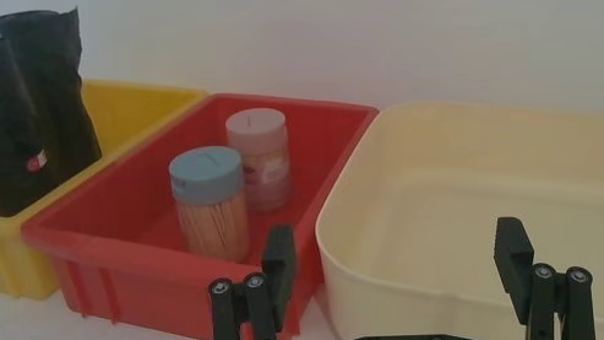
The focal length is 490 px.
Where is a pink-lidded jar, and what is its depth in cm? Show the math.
Pixel: (256, 131)
Opposite edges: (253, 109), (268, 210)
Apparent size = √((268 − 253)² + (210 − 109)²) = 102 px
True size ≈ 8.8 cm
Depth = focal length × true size ÷ apparent size = 490 × 8.8 ÷ 102 = 42.3 cm
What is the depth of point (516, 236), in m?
0.157
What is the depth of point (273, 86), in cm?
56.3
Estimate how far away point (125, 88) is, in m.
0.517
